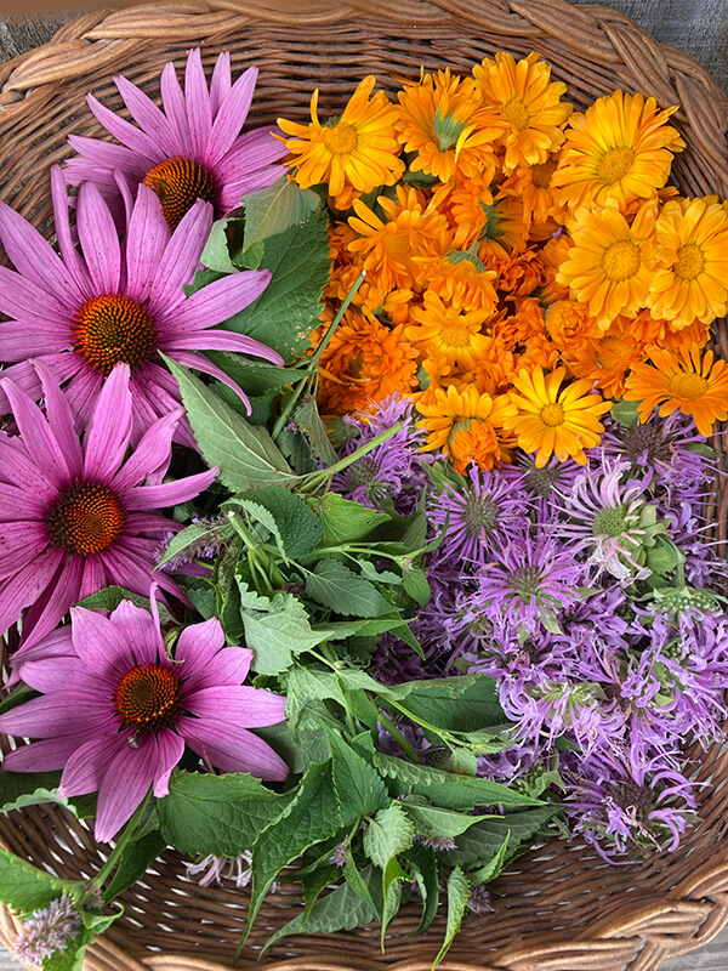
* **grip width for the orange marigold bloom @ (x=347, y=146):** 4.6cm
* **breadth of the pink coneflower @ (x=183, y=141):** 8.4cm
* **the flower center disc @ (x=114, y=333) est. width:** 3.1cm
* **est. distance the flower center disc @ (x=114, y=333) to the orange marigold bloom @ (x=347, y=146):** 11.6cm
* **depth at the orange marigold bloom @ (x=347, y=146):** 49.6cm
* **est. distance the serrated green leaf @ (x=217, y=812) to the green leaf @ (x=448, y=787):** 8.7cm
